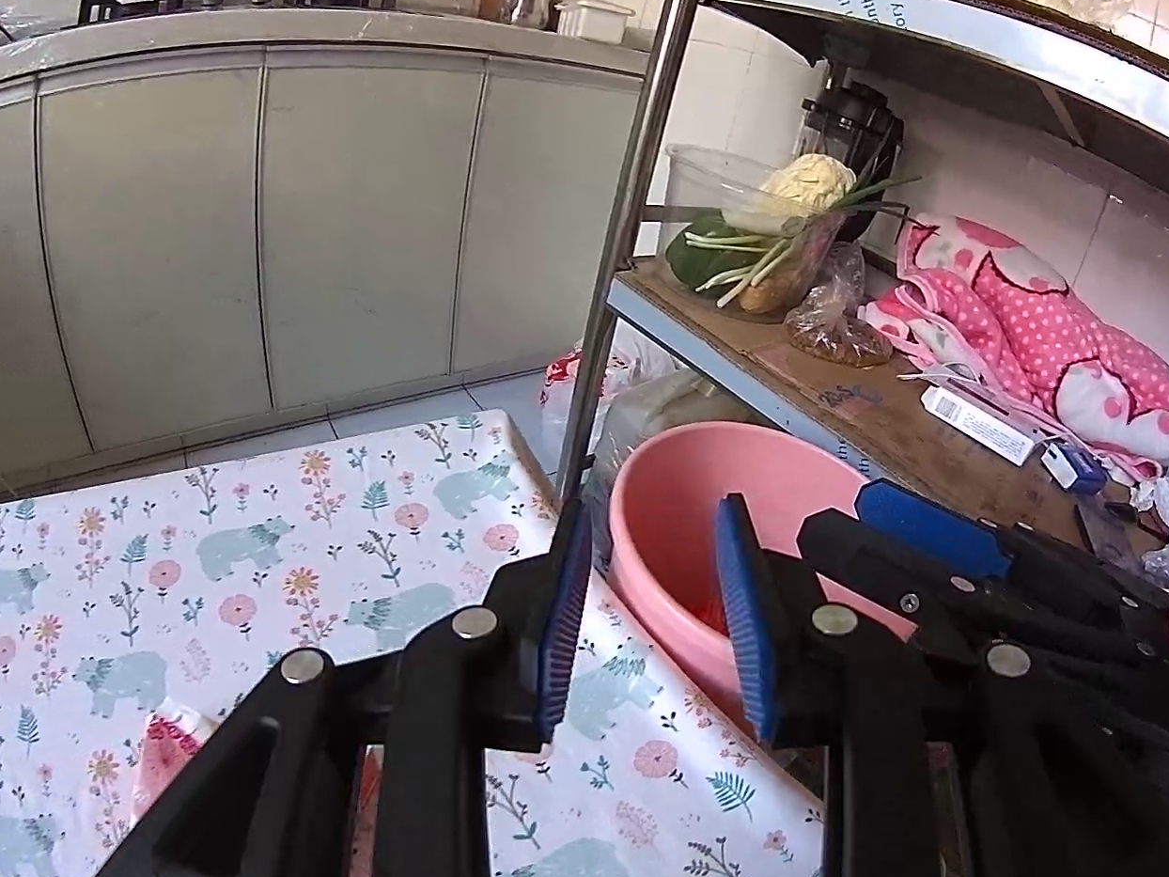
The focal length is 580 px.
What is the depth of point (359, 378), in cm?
105.7
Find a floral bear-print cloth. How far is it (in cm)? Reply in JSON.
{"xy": [695, 831], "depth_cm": 21.2}
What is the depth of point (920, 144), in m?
0.77
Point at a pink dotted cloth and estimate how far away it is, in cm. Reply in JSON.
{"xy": [977, 301], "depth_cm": 63.4}
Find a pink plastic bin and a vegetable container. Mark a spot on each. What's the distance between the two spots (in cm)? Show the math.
Pink plastic bin: at (669, 487), depth ≈ 43.6 cm
Vegetable container: at (737, 224), depth ≈ 59.4 cm
Gap in the image plane ≈ 25.4 cm
Depth gap = 59.4 - 43.6 = 15.8 cm
Distance = √(gap in the image plane² + depth gap²) = √(25.4² + 15.8²) = 29.9 cm
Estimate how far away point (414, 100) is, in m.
0.85
